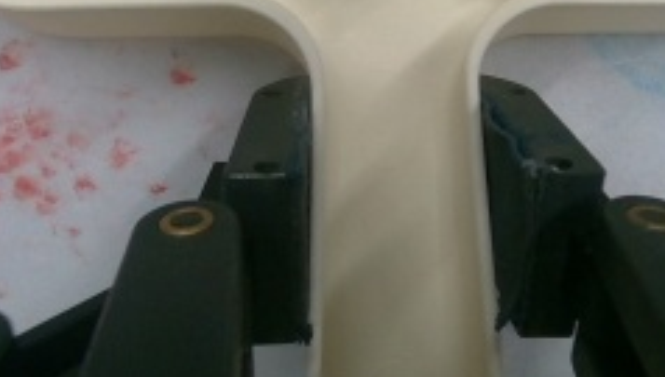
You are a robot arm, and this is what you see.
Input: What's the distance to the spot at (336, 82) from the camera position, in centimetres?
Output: 10.1 cm.
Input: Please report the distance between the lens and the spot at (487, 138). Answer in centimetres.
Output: 8.1 cm.
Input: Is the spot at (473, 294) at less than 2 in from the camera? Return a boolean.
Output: False
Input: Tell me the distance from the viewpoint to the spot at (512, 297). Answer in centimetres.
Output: 7.6 cm.
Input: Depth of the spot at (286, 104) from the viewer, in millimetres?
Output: 82 mm.
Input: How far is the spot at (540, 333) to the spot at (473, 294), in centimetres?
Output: 1.4 cm.
